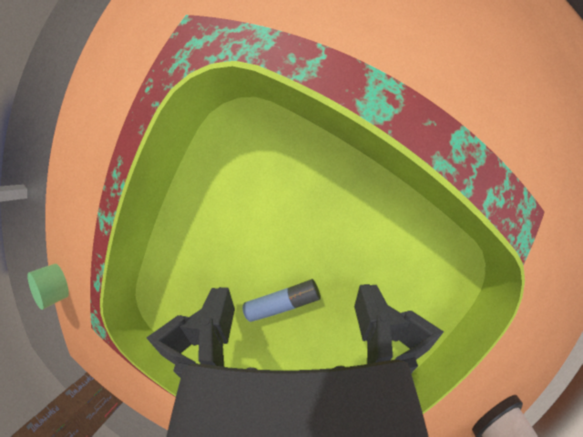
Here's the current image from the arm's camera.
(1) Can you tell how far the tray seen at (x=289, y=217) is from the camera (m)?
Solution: 0.138 m
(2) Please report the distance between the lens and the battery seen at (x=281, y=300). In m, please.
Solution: 0.132 m
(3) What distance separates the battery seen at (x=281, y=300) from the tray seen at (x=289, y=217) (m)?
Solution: 0.052 m
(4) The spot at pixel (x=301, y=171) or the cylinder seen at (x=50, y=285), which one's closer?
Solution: the spot at pixel (x=301, y=171)
